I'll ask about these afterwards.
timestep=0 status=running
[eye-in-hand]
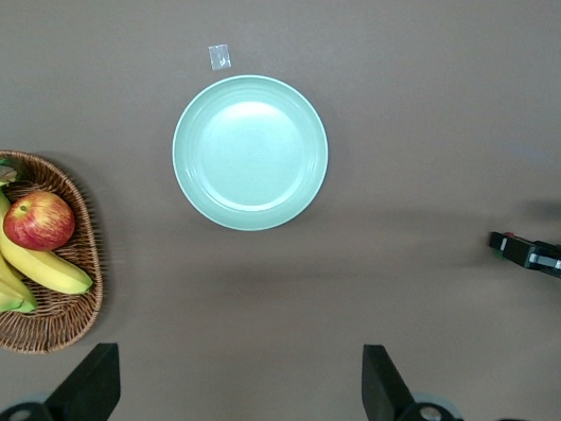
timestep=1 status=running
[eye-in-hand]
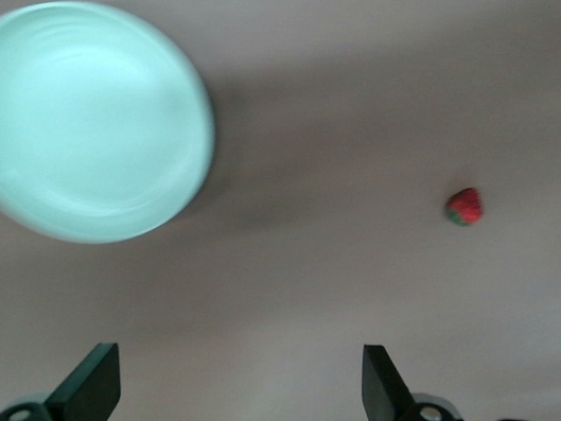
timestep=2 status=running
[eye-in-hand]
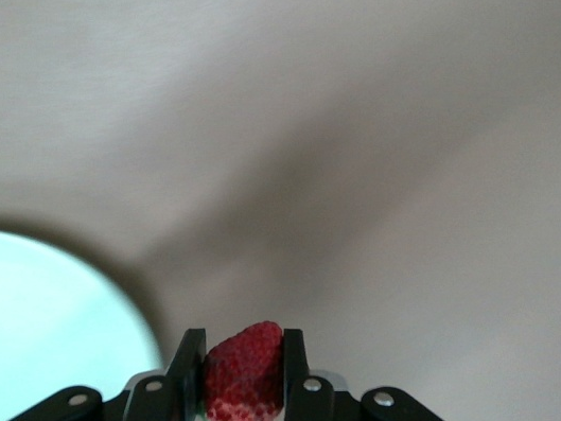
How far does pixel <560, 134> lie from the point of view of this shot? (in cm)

26.7

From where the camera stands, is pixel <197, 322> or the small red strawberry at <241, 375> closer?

small red strawberry at <241, 375>

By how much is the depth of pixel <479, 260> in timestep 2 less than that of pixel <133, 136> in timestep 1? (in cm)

6.9

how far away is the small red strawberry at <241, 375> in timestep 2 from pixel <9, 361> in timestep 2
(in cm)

19.6

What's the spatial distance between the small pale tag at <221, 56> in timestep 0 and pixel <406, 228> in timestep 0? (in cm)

33.7

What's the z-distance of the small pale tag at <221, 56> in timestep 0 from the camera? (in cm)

51.8

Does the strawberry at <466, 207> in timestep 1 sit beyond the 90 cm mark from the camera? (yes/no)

no

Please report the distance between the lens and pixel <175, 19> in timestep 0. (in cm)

50.8

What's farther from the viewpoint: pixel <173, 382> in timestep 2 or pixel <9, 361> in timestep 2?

pixel <9, 361> in timestep 2

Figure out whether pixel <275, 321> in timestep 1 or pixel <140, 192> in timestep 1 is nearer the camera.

pixel <140, 192> in timestep 1

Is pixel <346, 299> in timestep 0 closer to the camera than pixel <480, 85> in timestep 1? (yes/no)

no

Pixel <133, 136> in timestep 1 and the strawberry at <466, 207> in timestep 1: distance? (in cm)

32.4

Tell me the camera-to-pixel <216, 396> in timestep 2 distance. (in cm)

12.9

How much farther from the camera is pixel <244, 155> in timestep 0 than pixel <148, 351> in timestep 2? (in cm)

29.8

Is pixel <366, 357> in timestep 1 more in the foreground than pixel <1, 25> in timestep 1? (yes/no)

yes

